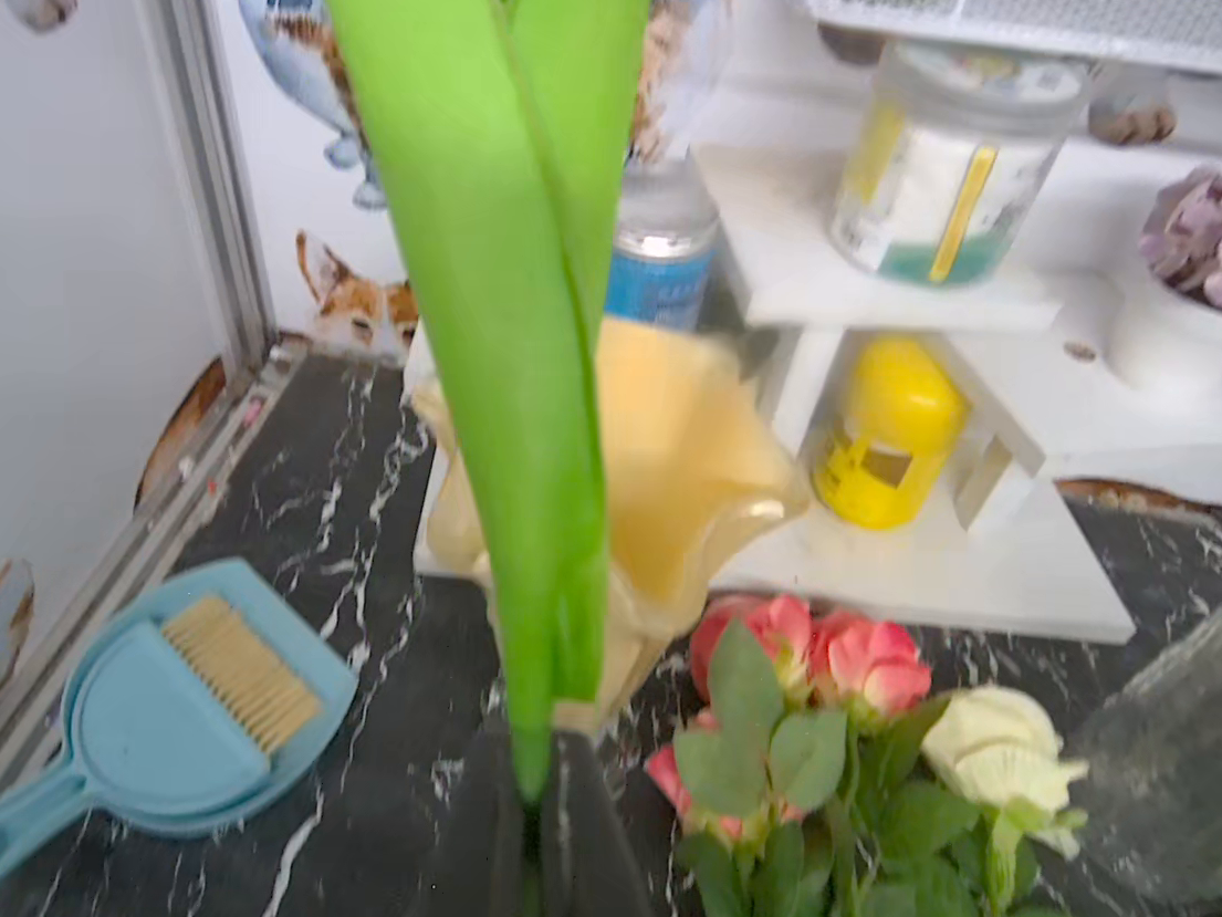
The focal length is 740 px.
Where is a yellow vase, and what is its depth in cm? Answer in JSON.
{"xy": [688, 425], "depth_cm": 32.1}
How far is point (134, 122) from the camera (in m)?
0.497
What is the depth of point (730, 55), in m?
0.476
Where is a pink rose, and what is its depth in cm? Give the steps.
Location: (865, 664)
Edges: (818, 691), (912, 637)
Apparent size = sqrt((912 - 818)**2 + (691 - 637)**2) = 108 px
Actual size ~ 5.8 cm
Distance = focal length * actual size / apparent size = 740 * 5.8 / 108 = 39.7 cm
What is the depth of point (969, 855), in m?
0.383
